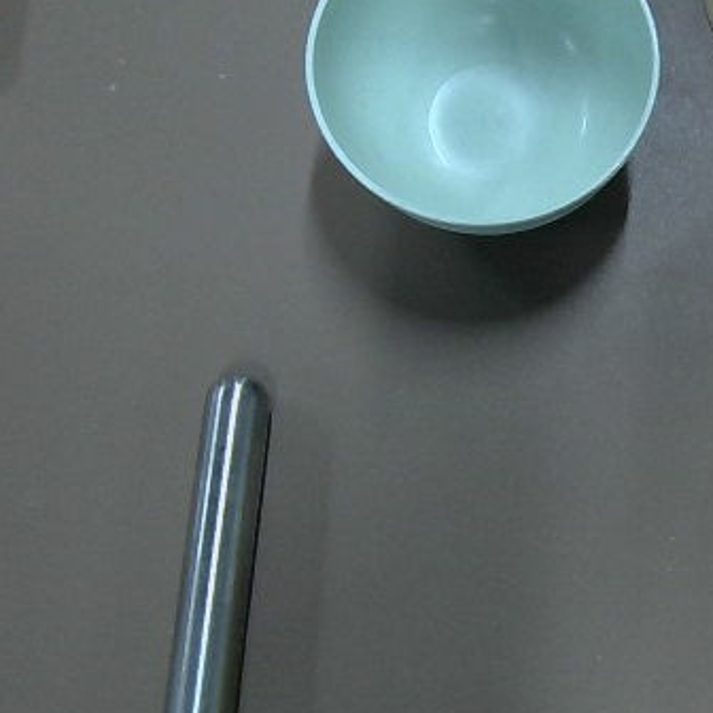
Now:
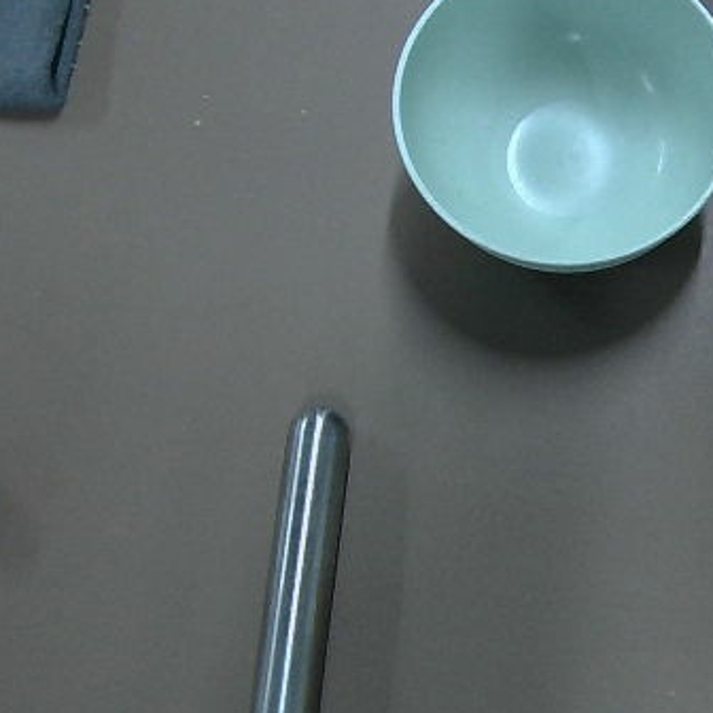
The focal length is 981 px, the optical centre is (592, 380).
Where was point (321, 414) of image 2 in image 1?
[239, 381]
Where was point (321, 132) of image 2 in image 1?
[240, 97]
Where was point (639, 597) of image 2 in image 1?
[566, 562]
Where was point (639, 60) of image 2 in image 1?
[562, 21]
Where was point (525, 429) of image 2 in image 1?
[450, 395]
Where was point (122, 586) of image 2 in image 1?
[37, 560]
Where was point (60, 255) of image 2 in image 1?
out of view
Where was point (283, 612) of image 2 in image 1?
[200, 580]
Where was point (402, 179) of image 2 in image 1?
[320, 142]
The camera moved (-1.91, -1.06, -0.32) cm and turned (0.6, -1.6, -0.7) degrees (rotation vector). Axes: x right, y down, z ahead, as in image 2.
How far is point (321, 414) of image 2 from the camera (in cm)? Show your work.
In image 1: (239, 381)
Lens distortion: small
Without the rotation = (239, 381) rotated by (-0.6, 1.6, 0.7) degrees = (270, 387)
Shift in x = 270 − 321 = -51 px
Pixels from centre = 270 − 592 = -322 px
Depth = (focal length × move right − pixels from centre × move ahead) / shift = (981 × (-1.91) − (-322) × (-0.32)) / (-51) = (-1873.71 − 103.04) / (-51) = -1976.75 / (-51) = 38.8 cm
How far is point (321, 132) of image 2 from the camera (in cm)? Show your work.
In image 1: (240, 97)
Lens distortion: small
Without the rotation = (240, 97) rotated by (-0.6, 1.6, 0.7) degrees = (275, 107)
Shift in x = 275 − 321 = -46 px
Pixels from centre = 275 − 592 = -317 px
Depth = (focal length × move right − pixels from centre × move ahead) / shift = (981 × (-1.91) − (-317) × (-0.32)) / (-46) = (-1873.71 − 101.44) / (-46) = -1975.15 / (-46) = 42.9 cm
